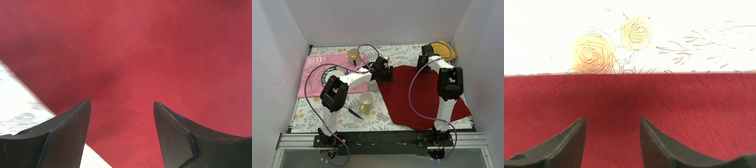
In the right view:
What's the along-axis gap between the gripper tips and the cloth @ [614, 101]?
2.2 cm along the approach axis.
